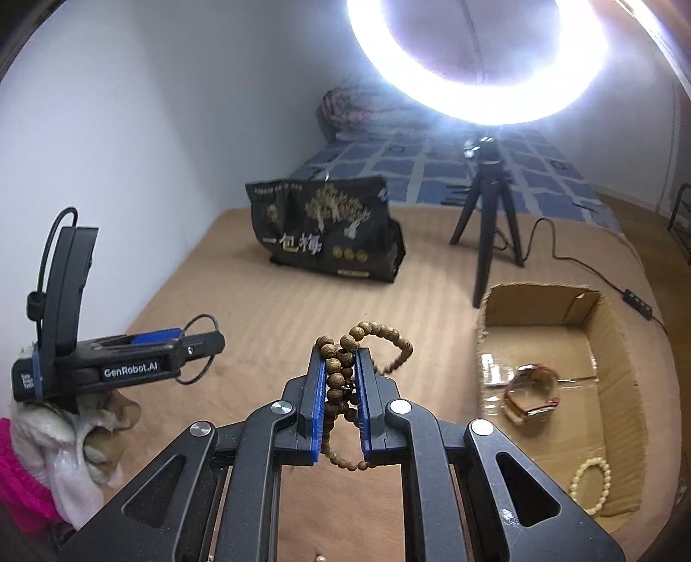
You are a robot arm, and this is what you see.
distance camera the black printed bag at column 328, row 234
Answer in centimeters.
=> 36.5 centimeters
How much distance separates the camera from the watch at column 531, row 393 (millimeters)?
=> 203 millimeters
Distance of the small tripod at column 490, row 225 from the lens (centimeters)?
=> 26.7 centimeters
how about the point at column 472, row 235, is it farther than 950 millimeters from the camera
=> nope
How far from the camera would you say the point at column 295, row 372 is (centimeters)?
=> 29.6 centimeters
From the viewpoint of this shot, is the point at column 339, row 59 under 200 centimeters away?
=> yep
